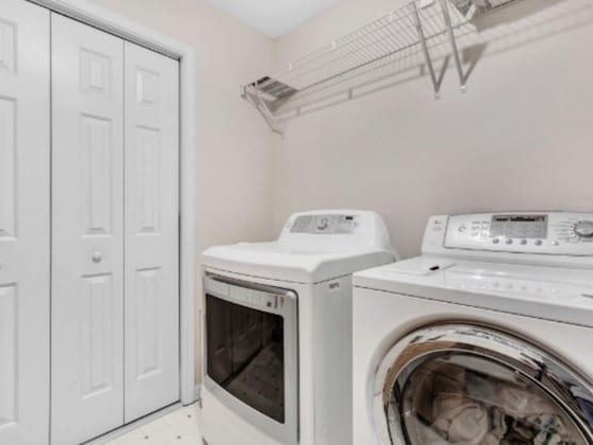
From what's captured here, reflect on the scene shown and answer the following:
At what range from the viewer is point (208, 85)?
182cm

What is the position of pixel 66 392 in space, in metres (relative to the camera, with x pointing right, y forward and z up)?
(-0.99, 1.34, -0.73)

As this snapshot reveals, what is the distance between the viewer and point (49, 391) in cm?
130

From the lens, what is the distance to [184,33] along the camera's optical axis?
5.61ft

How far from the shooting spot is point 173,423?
5.13ft

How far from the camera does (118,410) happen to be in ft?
4.89

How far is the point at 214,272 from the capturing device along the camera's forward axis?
1327 mm

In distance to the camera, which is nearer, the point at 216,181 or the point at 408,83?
the point at 408,83

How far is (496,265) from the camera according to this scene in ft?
3.48

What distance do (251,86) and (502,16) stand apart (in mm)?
1294

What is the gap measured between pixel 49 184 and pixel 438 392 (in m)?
1.62

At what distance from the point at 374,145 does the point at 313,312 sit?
1.02 meters

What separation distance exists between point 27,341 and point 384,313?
1390 millimetres

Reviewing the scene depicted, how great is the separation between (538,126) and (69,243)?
6.41ft

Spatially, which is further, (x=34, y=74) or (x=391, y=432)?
(x=34, y=74)

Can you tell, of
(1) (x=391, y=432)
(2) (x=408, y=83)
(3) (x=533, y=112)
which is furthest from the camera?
(2) (x=408, y=83)

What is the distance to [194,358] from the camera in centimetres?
176

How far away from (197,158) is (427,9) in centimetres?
129

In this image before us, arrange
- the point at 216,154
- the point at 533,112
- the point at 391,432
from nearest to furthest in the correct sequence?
the point at 391,432 → the point at 533,112 → the point at 216,154

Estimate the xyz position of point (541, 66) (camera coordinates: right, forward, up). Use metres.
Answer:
(0.92, 1.22, 0.59)

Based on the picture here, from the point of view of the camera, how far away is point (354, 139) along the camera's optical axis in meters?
1.76

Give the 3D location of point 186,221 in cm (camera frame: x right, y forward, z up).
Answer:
(-60, 171, 0)

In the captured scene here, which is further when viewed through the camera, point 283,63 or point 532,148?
point 283,63
